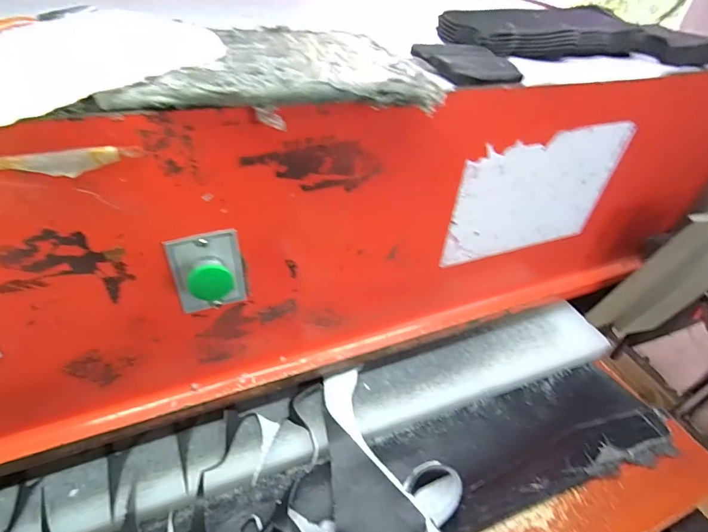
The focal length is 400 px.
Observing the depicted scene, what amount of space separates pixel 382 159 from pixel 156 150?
19.0 centimetres

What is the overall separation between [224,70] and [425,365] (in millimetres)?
459

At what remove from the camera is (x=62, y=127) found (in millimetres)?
263

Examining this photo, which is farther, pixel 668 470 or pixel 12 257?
pixel 668 470

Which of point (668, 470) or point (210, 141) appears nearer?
point (210, 141)

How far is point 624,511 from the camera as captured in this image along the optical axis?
1.566 feet

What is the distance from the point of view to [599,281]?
677mm

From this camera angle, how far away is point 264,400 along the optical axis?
21.30 inches

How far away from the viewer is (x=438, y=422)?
56.6cm

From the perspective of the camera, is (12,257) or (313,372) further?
(313,372)

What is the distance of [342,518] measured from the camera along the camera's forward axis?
0.445m

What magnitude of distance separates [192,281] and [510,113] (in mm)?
350

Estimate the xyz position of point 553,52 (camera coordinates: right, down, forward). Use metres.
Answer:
(0.235, -0.252, 0.474)

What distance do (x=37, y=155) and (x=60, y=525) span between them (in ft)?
1.237

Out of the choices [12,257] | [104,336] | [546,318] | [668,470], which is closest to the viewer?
[12,257]

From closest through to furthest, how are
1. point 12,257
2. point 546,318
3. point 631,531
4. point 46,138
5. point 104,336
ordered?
1. point 46,138
2. point 12,257
3. point 104,336
4. point 631,531
5. point 546,318

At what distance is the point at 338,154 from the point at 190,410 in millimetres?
338

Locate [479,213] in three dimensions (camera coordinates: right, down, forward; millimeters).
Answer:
(151, -63, 485)

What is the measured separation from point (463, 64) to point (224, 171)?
25.0 cm

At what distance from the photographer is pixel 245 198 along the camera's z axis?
349mm

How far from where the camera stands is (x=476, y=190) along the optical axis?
455mm

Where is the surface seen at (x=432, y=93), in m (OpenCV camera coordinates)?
(0.060, -0.131, 0.306)

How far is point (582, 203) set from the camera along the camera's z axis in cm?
55.4
